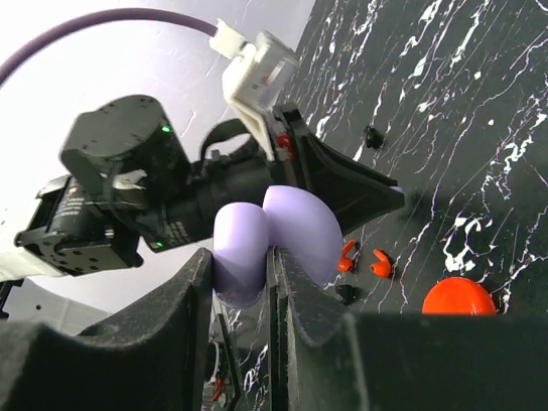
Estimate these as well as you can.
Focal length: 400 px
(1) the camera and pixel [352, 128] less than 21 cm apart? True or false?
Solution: False
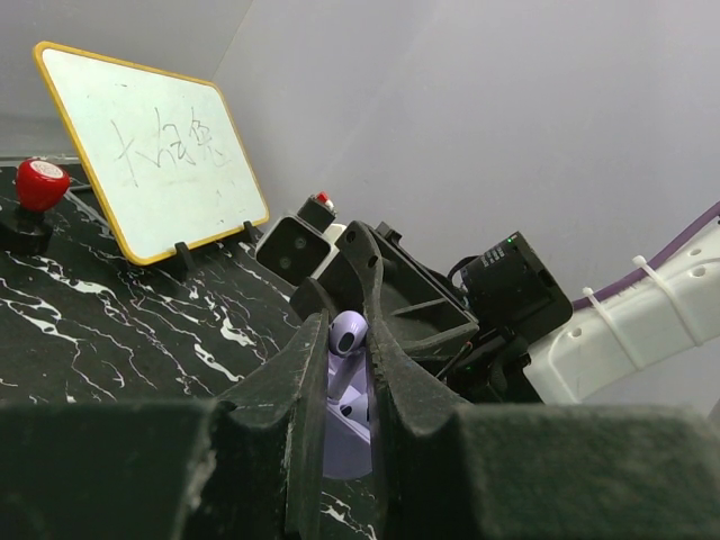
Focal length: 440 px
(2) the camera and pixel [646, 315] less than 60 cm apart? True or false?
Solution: True
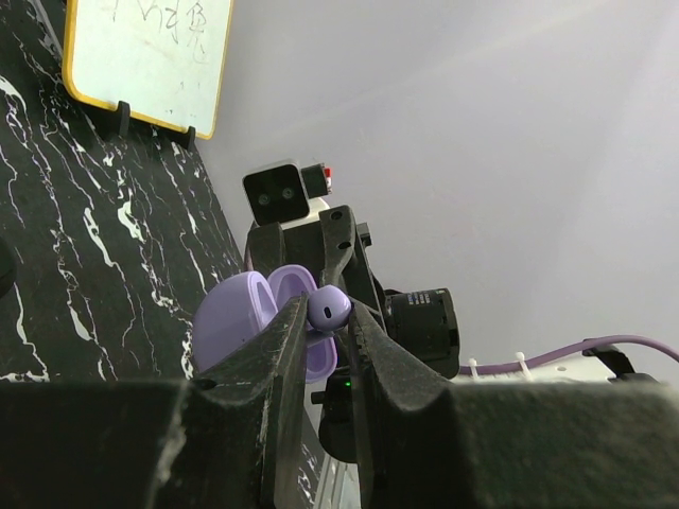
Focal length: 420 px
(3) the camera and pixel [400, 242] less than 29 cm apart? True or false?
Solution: False
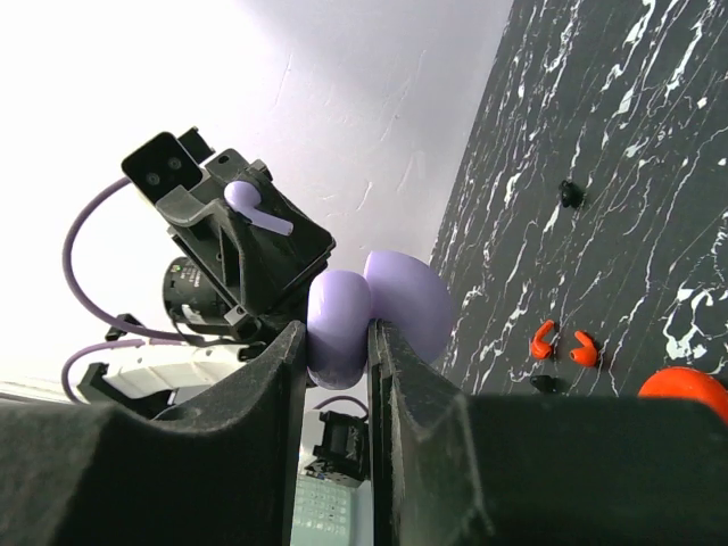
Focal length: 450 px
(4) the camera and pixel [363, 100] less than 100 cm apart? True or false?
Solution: True
